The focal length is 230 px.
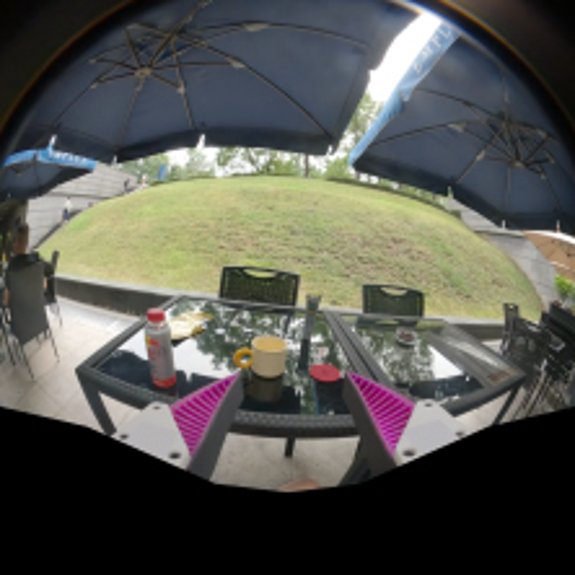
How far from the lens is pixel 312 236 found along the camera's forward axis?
412.1cm

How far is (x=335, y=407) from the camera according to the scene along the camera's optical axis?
443mm

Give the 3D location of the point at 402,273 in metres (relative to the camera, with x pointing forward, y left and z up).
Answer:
(3.790, -2.119, 0.262)

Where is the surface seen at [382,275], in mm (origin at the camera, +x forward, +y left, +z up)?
(3686, -1634, 202)

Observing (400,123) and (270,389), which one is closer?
(270,389)

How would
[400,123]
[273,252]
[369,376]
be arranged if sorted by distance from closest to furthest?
[369,376], [400,123], [273,252]

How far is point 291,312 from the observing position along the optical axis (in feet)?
3.531

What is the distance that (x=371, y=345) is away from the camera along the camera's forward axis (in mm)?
782

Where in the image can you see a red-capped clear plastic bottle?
[159,348]

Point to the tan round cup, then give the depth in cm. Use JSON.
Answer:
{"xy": [268, 358], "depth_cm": 51.7}

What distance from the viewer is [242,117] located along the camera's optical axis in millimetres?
1551

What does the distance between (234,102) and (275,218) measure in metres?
3.039

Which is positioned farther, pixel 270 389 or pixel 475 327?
pixel 475 327

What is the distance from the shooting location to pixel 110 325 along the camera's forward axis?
81.17 inches

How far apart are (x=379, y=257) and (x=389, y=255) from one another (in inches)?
11.12

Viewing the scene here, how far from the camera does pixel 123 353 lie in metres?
0.492

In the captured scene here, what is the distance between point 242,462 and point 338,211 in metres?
4.750

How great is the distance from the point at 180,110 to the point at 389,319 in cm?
231.8

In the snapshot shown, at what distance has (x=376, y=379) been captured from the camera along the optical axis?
0.554 metres

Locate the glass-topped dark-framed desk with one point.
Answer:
(128,376)
